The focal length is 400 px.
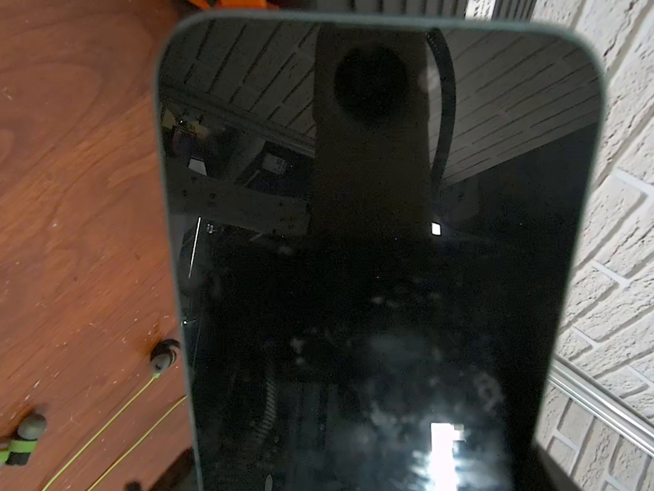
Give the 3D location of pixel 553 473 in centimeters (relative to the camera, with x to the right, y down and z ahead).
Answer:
(4.1, 3.8, 7.0)

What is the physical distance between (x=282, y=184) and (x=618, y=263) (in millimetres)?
542

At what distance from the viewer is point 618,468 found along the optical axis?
60.6cm

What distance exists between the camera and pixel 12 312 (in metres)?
0.201

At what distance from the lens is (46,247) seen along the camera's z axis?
0.196 metres

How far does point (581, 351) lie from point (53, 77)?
2.364 feet

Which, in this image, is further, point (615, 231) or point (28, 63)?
point (615, 231)

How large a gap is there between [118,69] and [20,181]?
0.057 metres

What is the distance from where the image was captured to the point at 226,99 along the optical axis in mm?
66

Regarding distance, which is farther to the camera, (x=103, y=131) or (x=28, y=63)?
(x=103, y=131)

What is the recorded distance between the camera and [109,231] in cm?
21.8

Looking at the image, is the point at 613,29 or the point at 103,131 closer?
the point at 103,131

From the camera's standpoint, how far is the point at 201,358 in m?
0.078

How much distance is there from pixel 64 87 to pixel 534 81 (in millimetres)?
172

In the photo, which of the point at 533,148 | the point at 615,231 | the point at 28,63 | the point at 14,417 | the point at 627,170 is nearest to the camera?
the point at 533,148

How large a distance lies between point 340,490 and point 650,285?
1.775 feet

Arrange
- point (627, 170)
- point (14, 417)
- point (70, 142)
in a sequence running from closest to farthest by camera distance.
point (70, 142), point (14, 417), point (627, 170)

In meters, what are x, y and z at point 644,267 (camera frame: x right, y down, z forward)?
(0.375, 0.024, 0.445)

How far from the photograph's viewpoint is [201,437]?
82mm

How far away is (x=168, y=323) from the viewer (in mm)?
300

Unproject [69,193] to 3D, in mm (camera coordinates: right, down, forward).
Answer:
(-113, -22, 190)

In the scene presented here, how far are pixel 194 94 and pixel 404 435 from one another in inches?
2.63

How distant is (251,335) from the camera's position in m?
0.075
